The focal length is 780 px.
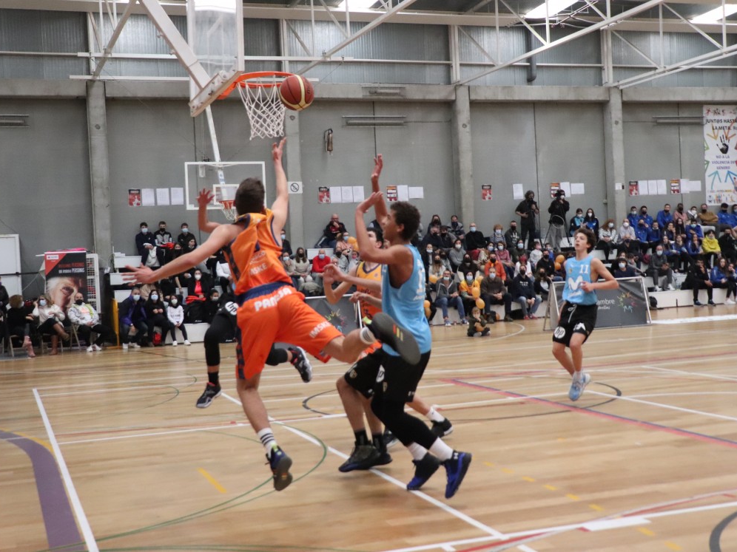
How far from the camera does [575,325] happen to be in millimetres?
8127

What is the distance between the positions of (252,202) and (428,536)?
7.82ft

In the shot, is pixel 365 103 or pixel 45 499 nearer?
pixel 45 499

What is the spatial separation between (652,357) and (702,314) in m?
8.95

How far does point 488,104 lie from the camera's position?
83.7 ft

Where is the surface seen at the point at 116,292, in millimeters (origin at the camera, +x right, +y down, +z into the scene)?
(-6171, 399, 19127)

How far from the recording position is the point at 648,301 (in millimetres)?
19058

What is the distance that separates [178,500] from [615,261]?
18.4 metres

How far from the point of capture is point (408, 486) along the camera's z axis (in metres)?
4.91

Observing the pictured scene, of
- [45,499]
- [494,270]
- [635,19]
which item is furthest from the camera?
[635,19]

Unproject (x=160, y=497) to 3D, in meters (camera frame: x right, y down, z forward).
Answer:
(-1.33, 1.42, 5.00)

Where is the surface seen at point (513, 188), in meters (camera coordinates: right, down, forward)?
(4.76, -2.86, 25.76)

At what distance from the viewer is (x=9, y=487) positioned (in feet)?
17.7

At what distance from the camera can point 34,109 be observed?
2121 centimetres

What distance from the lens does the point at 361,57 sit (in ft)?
78.9

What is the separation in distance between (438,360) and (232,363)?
371cm

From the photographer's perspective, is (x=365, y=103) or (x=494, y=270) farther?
(x=365, y=103)

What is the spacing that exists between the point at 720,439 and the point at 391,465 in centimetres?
256

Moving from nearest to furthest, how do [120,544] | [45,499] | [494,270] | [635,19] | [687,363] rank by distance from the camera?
[120,544] → [45,499] → [687,363] → [494,270] → [635,19]

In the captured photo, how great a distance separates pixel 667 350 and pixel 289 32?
1506 centimetres

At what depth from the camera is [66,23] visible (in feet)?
69.5

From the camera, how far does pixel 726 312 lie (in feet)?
64.1
